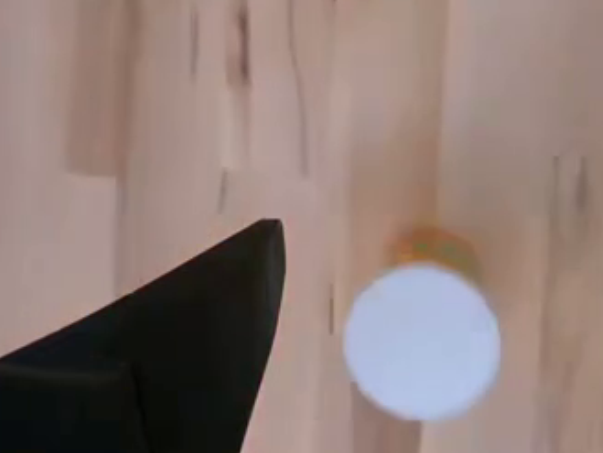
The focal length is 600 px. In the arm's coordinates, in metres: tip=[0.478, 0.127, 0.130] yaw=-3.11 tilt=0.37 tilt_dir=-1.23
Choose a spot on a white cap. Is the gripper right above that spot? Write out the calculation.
White cap: pixel (422, 336)
Where the gripper would land: (453, 190)
Error right in the picture ≈ -0.007 m
Error up in the picture ≈ -0.037 m
Picture right, in the arm's axes = (cos(yaw), sin(yaw)) = (cos(-3.11), sin(-3.11)) = (-1.000, -0.032)
Picture up, in the arm's axes = (-sin(yaw), cos(yaw)) = (0.032, -1.000)
Move = error right · picture right + error up · picture up = -0.007 · (-1.000, -0.032) + (-0.037) · (0.032, -1.000) = (0.006, 0.037) m
Goal = tip + move = (0.478, 0.127) + (0.006, 0.037) = (0.484, 0.164) m
Length of the move = √(0.006² + 0.037²) = 0.037 m
Lined up (within 0.02 m)? 0.037 ≥ 0.02, so no
